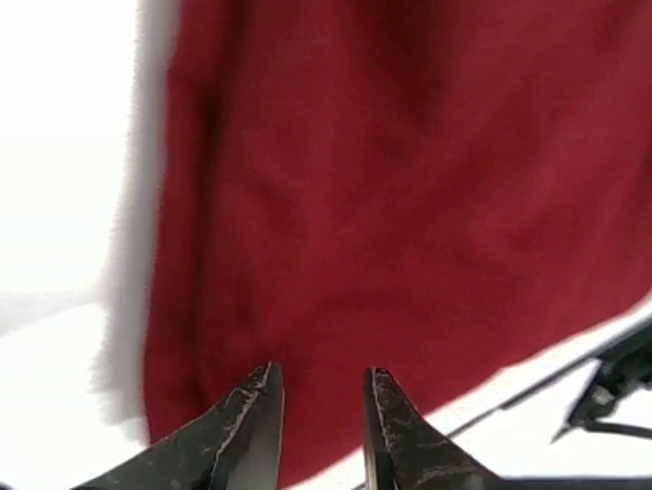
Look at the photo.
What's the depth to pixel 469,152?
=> The estimated depth of pixel 469,152 from the camera is 7.4 in.
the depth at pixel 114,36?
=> The camera sees pixel 114,36 at a depth of 5.1 in.
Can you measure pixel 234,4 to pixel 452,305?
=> Measured point to point, pixel 234,4 and pixel 452,305 are 5.1 in apart.
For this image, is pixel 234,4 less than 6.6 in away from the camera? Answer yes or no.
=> Yes.
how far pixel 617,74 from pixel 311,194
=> The 3D distance between pixel 617,74 and pixel 311,194 comes to 4.5 in.
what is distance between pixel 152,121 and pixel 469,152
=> Pixel 469,152 lies at a distance from pixel 152,121 of about 3.6 in.
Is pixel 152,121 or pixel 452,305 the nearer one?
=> From the camera's viewpoint, the closer of pixel 152,121 and pixel 452,305 is pixel 152,121.
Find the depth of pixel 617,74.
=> The camera is separated from pixel 617,74 by 8.1 in.
